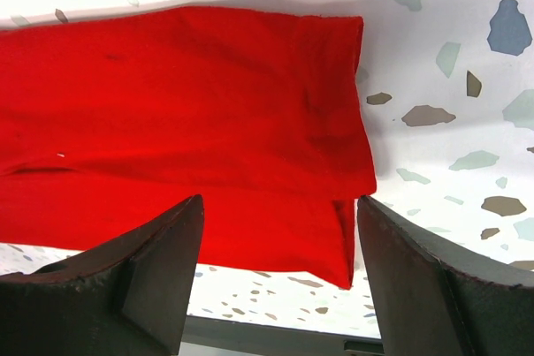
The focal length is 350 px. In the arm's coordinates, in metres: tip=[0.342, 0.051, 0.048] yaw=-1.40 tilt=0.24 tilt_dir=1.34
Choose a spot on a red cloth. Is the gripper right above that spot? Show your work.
Red cloth: pixel (129, 116)
Going straight down, the gripper lands at: (294, 154)
Offset right in the image ≈ -0.091 m
Offset up in the image ≈ 0.006 m
Image right, in the arm's axes = (cos(yaw), sin(yaw)) = (cos(-1.40), sin(-1.40)) = (0.170, -0.985)
Image up, in the arm's axes = (-sin(yaw), cos(yaw)) = (0.985, 0.170)
Move = offset right × image right + offset up × image up = -0.091 × (0.170, -0.985) + 0.006 × (0.985, 0.170) = (-0.010, 0.091) m
New position = tip + move = (0.342, 0.051) + (-0.010, 0.091) = (0.332, 0.142) m
Distance to move = √((-0.010)² + 0.091²) = 0.092 m
Lined up (within 0.02 m)? 0.092 ≥ 0.02, so no
